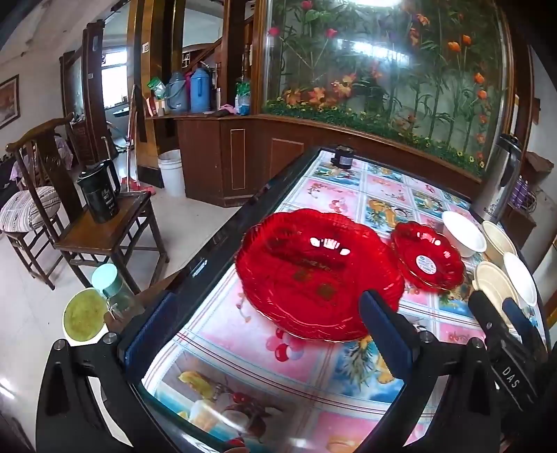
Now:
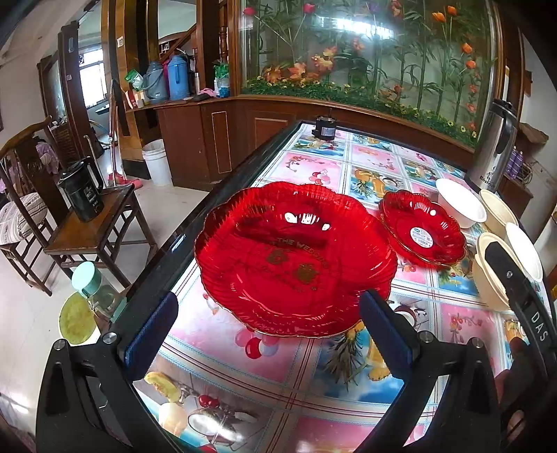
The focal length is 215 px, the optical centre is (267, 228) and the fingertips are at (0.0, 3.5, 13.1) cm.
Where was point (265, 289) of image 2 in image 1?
[292, 302]
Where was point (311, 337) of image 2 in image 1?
[330, 345]
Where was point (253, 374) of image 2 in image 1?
[282, 375]
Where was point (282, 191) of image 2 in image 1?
[308, 217]
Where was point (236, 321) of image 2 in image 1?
[267, 328]
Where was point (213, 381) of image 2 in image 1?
[246, 380]
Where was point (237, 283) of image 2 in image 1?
[269, 295]
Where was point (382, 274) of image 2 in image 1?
[391, 294]
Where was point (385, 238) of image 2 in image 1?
[395, 264]
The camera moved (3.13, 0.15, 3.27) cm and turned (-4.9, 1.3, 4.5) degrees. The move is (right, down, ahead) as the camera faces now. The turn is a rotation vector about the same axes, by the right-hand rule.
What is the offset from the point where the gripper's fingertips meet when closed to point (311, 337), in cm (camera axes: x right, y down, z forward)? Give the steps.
Same point in image 1: (330, 345)
Lens distortion: too large to triangulate
Depth ≈ 16.1 cm
Right of the camera ≈ 3.6 cm
Down from the camera ≈ 9.2 cm
From the fingertips = (right, down, depth) - fingertips = (3.6, 9.2, 16.1) - (0.0, 3.5, 13.1) = (3.6, 5.7, 3.0) cm
Between the fingers? no
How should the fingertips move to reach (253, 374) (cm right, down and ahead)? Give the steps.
Same point in image 1: (282, 375)
Lens distortion: too large to triangulate
Depth ≈ 14.8 cm
Right of the camera ≈ -1.1 cm
Down from the camera ≈ 12.1 cm
From the fingertips = (right, down, depth) - fingertips = (-1.1, 12.1, 14.8) - (0.0, 3.5, 13.1) = (-1.1, 8.6, 1.7) cm
Between the fingers? no
